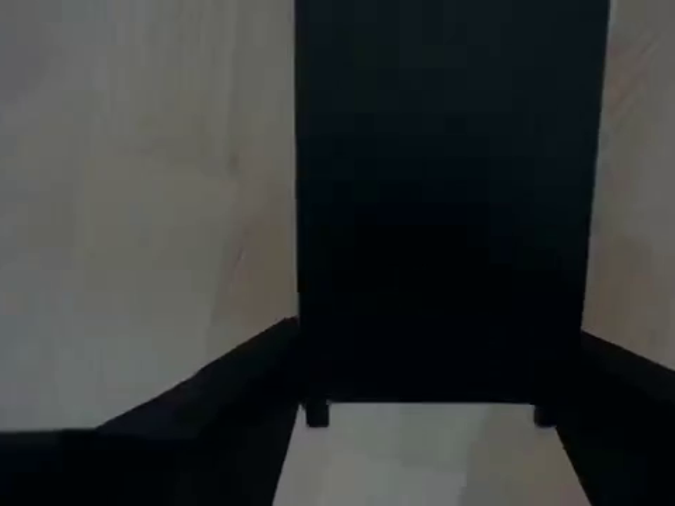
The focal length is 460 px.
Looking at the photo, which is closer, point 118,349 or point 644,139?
point 644,139

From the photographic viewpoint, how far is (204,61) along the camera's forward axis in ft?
0.405

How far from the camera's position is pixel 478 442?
0.440 ft

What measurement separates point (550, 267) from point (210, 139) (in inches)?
3.67

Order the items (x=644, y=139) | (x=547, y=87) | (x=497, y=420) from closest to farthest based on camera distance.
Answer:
1. (x=547, y=87)
2. (x=644, y=139)
3. (x=497, y=420)

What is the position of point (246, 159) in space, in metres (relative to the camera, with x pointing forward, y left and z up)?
(0.127, 0.024, 0.025)

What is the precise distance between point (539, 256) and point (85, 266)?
0.400 feet

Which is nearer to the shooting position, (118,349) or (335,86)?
(335,86)

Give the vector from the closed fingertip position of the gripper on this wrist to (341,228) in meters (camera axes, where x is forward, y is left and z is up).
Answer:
(-0.027, 0.020, 0.024)

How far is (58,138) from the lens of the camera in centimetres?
13.0

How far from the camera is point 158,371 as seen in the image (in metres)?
0.140

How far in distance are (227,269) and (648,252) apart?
117 millimetres

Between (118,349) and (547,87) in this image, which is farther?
(118,349)

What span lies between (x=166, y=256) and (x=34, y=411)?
65mm

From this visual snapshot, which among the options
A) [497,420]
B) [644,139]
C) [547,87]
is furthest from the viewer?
[497,420]

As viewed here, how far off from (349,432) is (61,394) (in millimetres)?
87

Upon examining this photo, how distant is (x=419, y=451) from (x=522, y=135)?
0.102 meters

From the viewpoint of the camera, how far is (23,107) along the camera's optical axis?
130 mm

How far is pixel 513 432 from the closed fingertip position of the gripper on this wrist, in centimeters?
5.3

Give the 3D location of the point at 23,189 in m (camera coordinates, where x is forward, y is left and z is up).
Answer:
(0.133, 0.086, 0.018)

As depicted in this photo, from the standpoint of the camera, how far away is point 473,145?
0.076 metres

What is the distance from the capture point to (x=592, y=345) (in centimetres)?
8.3

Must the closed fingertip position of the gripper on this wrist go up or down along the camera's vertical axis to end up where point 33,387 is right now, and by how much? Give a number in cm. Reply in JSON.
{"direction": "down", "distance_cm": 2.0}

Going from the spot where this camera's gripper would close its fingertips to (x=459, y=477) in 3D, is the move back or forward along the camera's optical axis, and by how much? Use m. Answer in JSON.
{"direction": "forward", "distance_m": 0.029}

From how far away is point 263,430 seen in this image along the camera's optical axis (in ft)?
0.263

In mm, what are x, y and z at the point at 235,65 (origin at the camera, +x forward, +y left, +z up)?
(123, 26, 49)

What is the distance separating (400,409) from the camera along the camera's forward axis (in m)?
0.135
